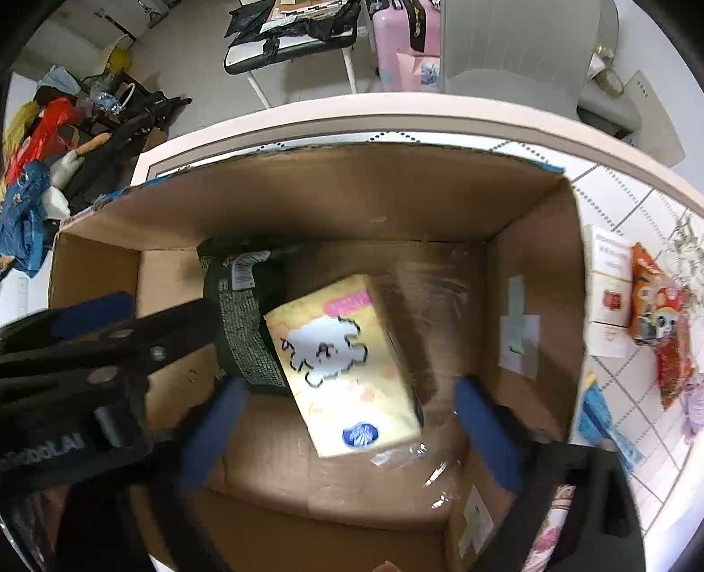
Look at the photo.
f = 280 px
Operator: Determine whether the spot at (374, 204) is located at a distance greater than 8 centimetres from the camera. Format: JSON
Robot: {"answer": true}
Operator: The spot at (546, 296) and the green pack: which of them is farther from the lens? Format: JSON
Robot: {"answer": "green pack"}
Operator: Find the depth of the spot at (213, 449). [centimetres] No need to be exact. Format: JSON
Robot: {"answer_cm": 7}
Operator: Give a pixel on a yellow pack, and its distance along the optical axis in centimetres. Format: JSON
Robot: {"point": [342, 363], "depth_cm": 13}
